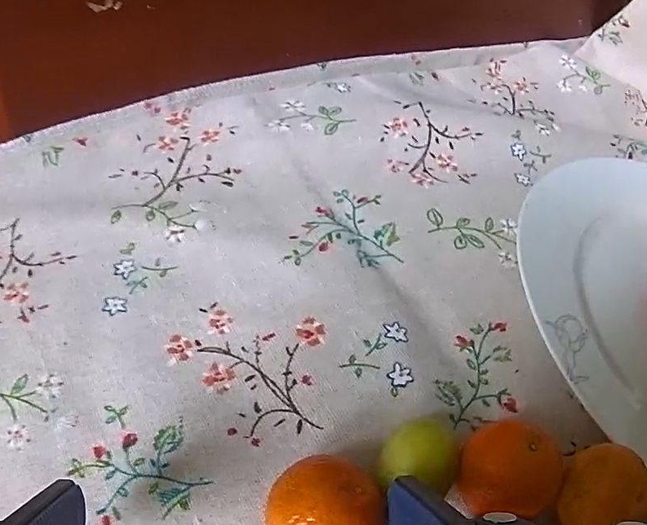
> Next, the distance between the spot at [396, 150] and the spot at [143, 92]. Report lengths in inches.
about 4.8 inches
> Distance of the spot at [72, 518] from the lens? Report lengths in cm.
about 12.2 centimetres
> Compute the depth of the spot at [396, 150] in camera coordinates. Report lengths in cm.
about 28.7 centimetres
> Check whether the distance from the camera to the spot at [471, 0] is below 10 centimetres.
no
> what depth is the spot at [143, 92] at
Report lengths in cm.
about 27.6 centimetres
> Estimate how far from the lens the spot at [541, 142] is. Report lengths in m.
about 0.307 metres
